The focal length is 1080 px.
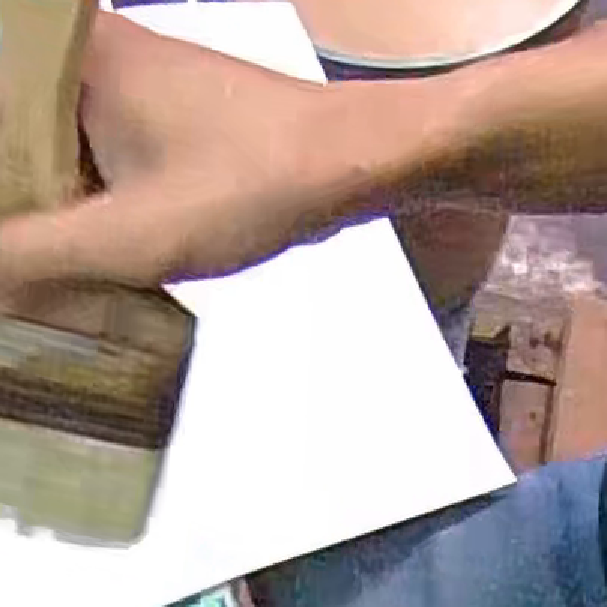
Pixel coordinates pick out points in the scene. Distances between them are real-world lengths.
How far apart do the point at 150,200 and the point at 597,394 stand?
475mm

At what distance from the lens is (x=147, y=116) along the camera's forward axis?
262 millimetres

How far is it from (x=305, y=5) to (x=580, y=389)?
29.75 inches

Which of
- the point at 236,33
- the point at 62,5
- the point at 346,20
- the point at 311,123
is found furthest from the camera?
the point at 346,20

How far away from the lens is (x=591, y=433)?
67.6cm

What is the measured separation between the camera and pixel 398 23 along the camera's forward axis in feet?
4.305

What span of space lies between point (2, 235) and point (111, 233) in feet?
0.087

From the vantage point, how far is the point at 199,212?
25.8 cm

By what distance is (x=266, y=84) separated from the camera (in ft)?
0.932

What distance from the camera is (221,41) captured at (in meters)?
0.636

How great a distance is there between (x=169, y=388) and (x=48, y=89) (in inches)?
3.43

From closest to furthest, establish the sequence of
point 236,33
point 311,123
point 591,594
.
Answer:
1. point 311,123
2. point 591,594
3. point 236,33

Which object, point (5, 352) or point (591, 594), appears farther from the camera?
point (591, 594)

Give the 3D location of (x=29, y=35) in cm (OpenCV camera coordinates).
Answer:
(-6.3, -6.2, 24.6)

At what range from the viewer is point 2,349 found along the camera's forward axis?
287mm

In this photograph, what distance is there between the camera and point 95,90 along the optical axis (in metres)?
0.261

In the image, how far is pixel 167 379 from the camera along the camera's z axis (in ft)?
0.956

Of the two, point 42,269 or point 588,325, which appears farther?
point 588,325

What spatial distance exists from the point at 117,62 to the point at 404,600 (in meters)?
0.338

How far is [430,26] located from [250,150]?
43.58 inches

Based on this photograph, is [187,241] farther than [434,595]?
No

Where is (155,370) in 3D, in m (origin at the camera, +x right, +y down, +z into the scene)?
(-0.040, 0.018, 0.290)

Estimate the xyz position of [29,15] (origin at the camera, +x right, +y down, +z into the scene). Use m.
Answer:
(-0.062, -0.065, 0.243)
